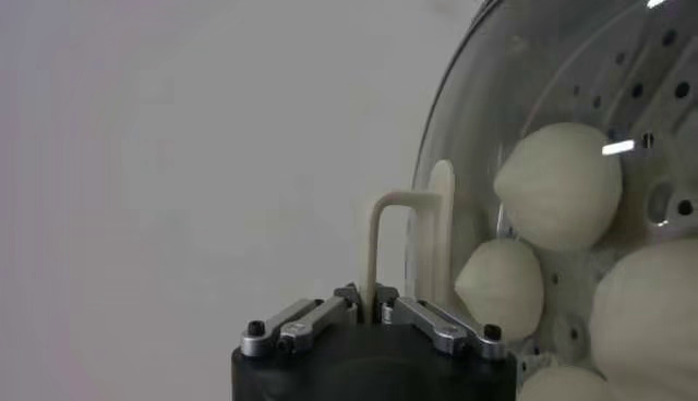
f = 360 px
For the spot at pixel [678, 202] and the spot at pixel [263, 159], whose distance to the camera is larger? Tell me briefly. -> The spot at pixel [263, 159] is further.
Which lies at a shorter distance from the camera: the spot at pixel [604, 170] or the spot at pixel [194, 227]? Tell me briefly. -> The spot at pixel [604, 170], it seems.
If I'm looking through this camera, how far away is the spot at pixel [139, 237]? Tell me briefly. -> The spot at pixel [139, 237] sits about 18.9 in away.
Distance of the spot at pixel [326, 178] from the lens? Tell me briefly. -> 19.6 in from the camera.
